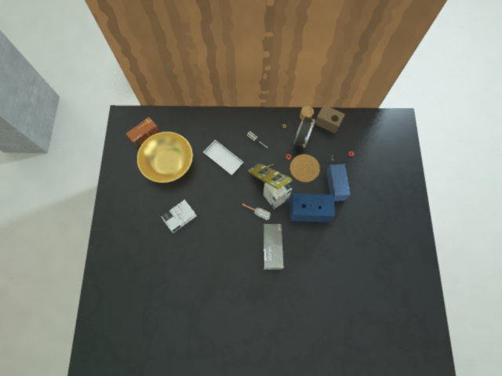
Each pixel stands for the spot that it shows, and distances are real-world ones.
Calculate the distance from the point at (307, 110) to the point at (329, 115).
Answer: Roughly 7 centimeters.
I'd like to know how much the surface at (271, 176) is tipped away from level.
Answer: Roughly 50 deg.
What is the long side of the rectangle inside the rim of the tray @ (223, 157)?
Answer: Roughly 11 centimeters.
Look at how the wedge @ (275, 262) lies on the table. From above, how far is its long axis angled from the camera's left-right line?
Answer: Roughly 89 deg.
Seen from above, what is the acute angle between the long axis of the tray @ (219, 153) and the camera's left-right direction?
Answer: Roughly 40 deg.
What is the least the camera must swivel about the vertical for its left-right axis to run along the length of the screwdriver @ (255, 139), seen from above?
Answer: Roughly 40 deg.
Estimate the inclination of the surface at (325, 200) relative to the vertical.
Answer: Roughly 90 deg.
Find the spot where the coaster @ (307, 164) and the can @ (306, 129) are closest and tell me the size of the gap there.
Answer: Roughly 2 centimeters.
